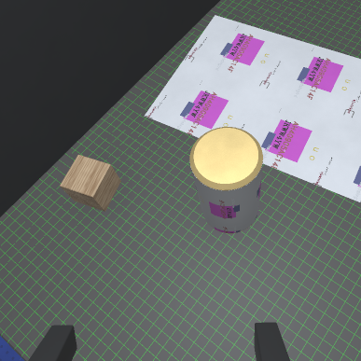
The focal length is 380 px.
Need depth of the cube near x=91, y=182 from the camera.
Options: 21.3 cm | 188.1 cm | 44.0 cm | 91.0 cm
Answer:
44.0 cm
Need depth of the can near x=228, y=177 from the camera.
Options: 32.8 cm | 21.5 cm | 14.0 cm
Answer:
32.8 cm
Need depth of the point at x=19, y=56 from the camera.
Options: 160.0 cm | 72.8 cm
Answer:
72.8 cm
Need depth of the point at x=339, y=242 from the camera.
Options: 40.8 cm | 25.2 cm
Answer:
40.8 cm
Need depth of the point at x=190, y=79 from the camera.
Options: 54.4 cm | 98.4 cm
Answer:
54.4 cm
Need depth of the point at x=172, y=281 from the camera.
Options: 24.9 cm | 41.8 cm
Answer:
41.8 cm
